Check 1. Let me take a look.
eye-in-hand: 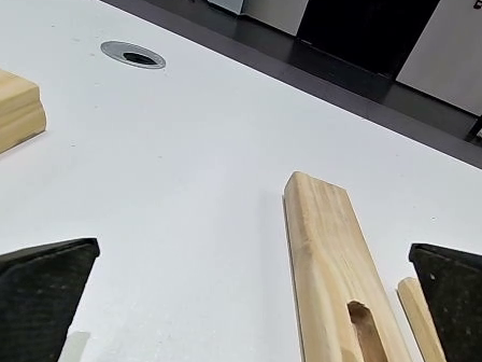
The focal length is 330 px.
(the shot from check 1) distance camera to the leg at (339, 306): 12.0 cm
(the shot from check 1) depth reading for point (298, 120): 34.2 cm
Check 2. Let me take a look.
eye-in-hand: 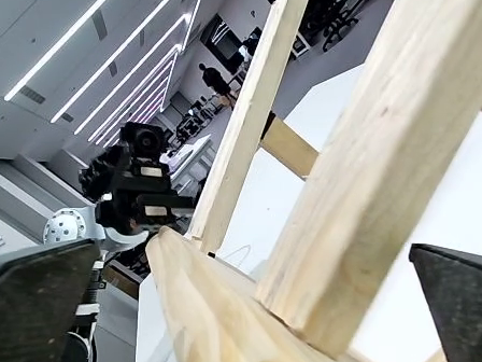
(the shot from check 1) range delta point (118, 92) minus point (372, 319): 14.5 cm
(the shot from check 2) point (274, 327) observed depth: 7.2 cm
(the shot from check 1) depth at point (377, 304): 12.7 cm
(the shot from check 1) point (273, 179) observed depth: 23.1 cm
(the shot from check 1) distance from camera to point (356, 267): 14.3 cm
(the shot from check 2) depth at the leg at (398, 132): 7.7 cm
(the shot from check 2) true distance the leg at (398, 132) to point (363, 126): 1.4 cm
